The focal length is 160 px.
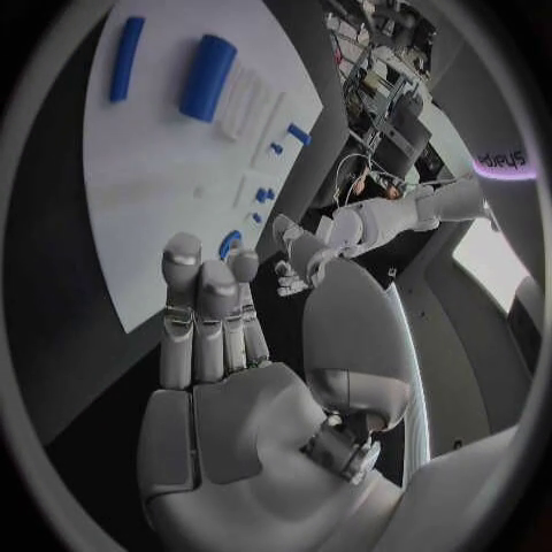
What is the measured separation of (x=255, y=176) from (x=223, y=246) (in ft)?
0.42

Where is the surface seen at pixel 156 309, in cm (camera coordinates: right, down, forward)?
(-21.2, 5.1, 23.6)

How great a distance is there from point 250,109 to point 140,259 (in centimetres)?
20.3

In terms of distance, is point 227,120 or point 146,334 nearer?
point 227,120

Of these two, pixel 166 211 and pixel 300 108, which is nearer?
pixel 166 211

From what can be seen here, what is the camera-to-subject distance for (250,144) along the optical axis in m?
0.20

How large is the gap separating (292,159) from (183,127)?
27.4cm

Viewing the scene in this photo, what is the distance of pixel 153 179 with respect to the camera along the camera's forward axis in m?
0.12

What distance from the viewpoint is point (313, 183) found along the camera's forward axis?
584 millimetres

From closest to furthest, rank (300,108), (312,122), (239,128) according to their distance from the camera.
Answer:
(239,128) < (300,108) < (312,122)

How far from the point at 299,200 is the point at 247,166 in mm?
402

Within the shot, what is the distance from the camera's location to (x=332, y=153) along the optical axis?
528 mm

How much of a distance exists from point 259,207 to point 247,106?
0.20 meters

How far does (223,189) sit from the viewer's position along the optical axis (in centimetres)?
21.6

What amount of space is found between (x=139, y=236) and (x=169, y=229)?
1.68 inches

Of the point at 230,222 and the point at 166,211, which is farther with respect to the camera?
the point at 230,222

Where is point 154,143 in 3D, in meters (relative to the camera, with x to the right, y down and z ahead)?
(-0.106, -0.096, 0.096)

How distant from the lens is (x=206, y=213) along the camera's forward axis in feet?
0.71

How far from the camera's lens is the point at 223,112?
0.426 ft

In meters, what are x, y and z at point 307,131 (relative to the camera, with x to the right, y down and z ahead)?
(0.081, -0.262, 0.288)

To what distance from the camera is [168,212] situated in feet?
0.50

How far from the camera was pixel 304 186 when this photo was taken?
52.2 cm

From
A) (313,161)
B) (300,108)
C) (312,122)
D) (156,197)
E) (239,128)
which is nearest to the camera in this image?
(156,197)
